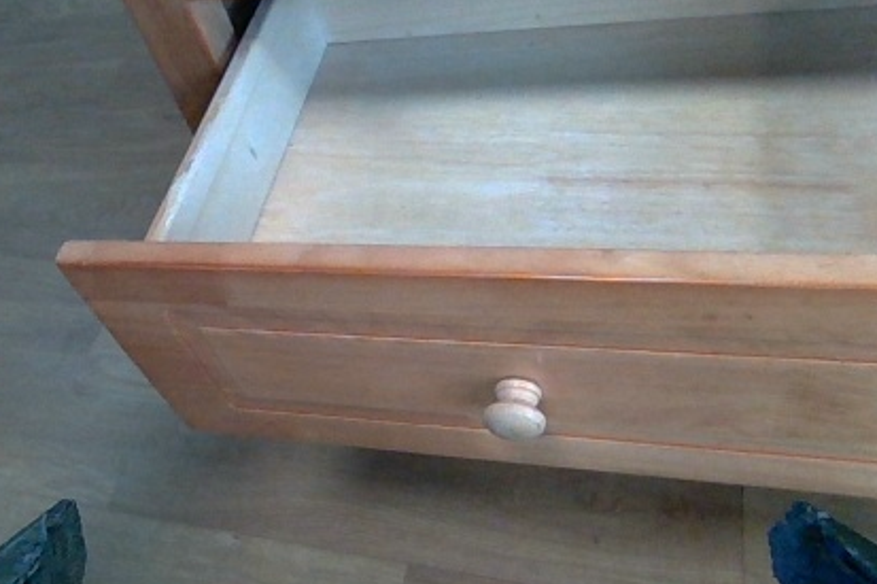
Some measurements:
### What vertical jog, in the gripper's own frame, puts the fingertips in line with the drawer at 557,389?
116 millimetres down

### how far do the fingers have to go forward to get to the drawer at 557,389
202 millimetres

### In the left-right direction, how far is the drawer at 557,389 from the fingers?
75 millimetres to the right

